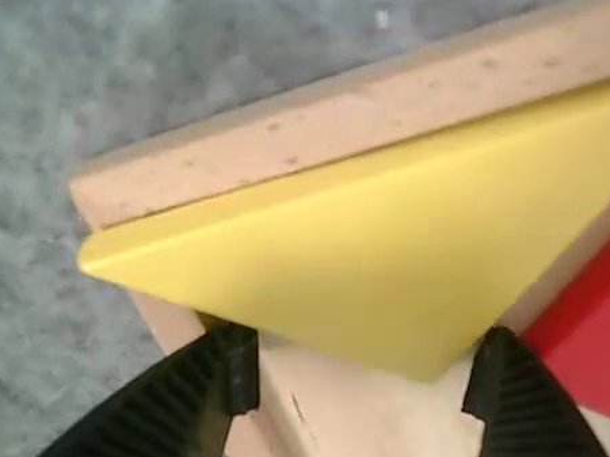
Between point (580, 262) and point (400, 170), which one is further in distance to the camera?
point (580, 262)

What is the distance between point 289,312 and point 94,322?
0.042 m

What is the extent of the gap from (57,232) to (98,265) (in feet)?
0.063

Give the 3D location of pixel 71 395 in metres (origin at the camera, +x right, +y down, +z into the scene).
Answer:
(-0.051, 0.036, 0.132)

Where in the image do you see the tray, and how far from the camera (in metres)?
[385,96], 0.084 metres

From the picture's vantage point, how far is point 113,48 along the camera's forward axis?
0.303 ft

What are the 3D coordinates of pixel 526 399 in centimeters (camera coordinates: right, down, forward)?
(3.6, 2.7, 9.9)

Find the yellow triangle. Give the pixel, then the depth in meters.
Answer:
[412,239], 0.095 meters

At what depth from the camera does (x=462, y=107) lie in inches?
3.36

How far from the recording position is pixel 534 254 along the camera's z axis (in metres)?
0.097

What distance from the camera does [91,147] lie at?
0.101 m

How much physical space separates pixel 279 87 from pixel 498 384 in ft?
0.199

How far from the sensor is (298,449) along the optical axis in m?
0.138

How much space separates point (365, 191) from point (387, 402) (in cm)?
5.9

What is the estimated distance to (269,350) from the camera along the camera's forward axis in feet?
0.404

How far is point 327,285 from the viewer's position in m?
0.101

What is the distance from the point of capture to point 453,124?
0.088 m
